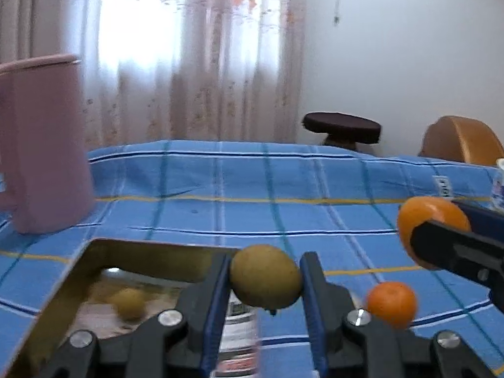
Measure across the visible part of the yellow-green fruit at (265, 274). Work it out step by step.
Physical size: about 2.3 cm
Edges: (259, 307), (272, 246)
Size in the image = sqrt((272 - 259)^2 + (307 - 246)^2) = 62 px
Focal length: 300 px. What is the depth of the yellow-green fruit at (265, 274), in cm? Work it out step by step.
Distance = focal length * physical size / size in the image = 300 * 2.3 / 62 = 11.1 cm
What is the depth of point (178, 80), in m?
1.335
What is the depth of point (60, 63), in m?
0.265
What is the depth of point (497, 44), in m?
1.744
